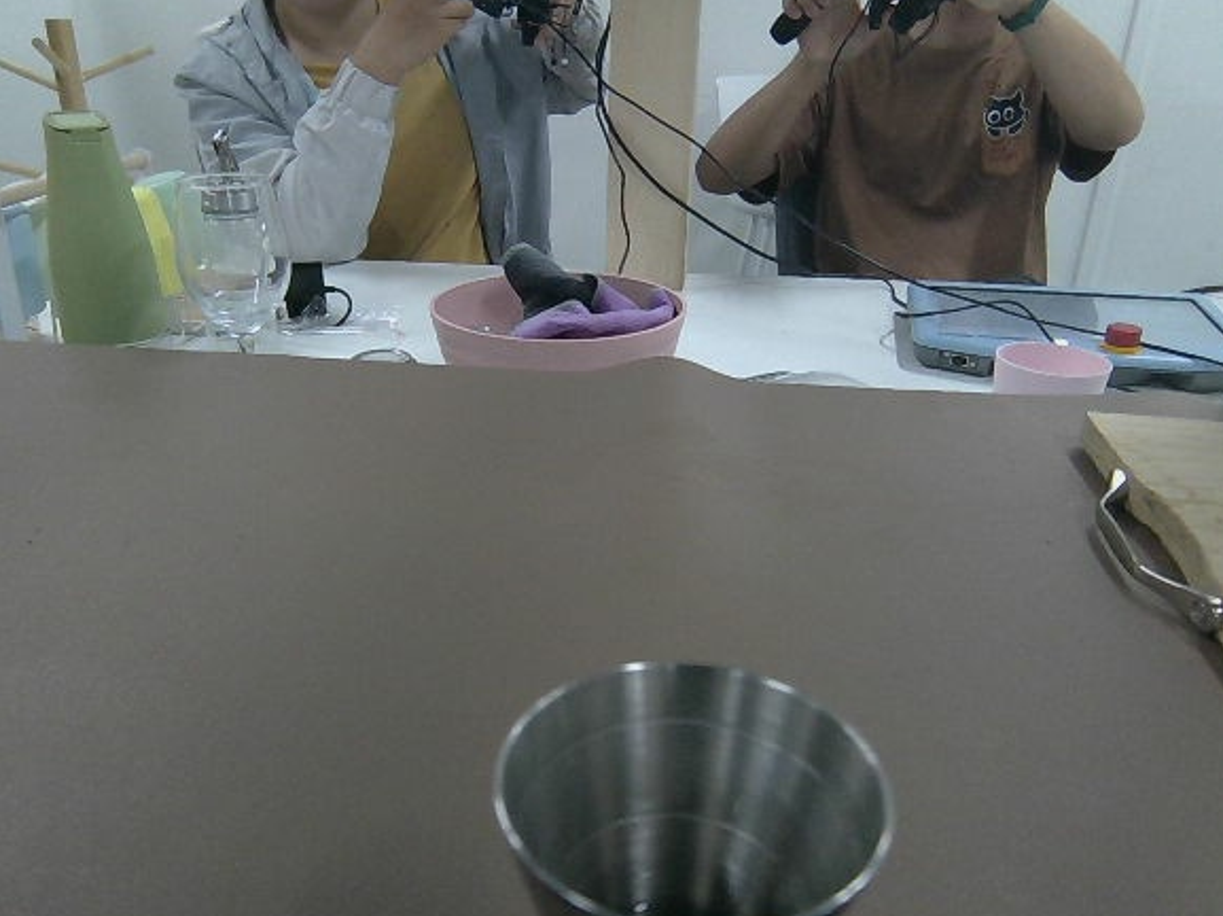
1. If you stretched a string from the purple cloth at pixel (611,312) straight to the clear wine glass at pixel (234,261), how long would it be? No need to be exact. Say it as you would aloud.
Two hundred seventy-three millimetres
